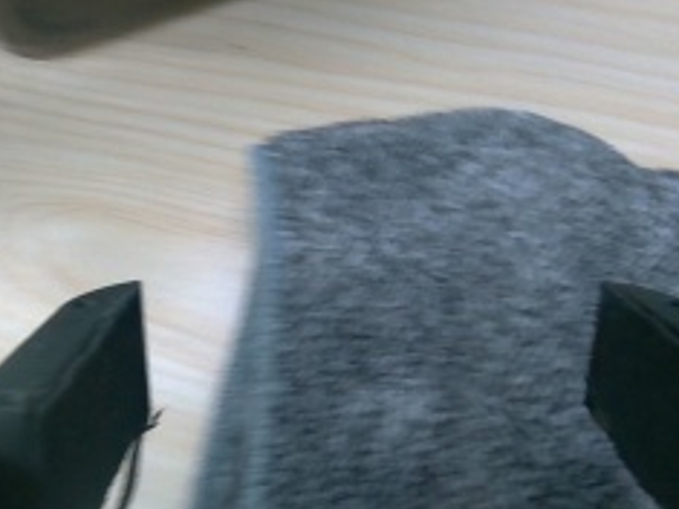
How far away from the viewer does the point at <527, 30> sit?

229 millimeters

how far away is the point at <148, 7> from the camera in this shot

227 millimeters

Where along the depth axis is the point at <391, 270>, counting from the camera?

149 millimeters

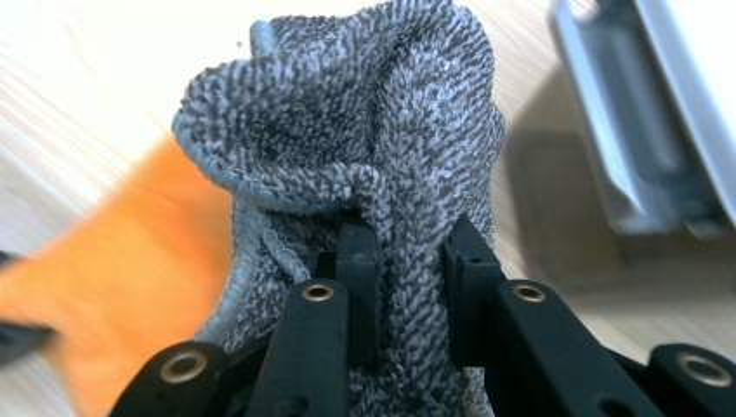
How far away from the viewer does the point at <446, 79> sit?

87 millimeters

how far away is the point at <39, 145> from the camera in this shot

190 millimeters

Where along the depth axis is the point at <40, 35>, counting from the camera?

212 millimeters

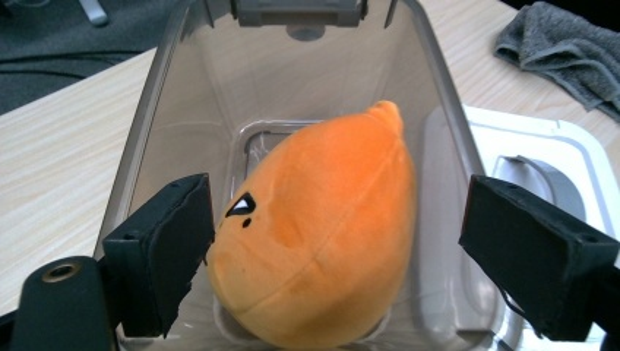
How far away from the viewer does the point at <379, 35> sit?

240 millimeters

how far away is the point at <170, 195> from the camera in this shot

82 millimeters

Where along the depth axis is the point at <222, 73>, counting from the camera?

269 millimeters

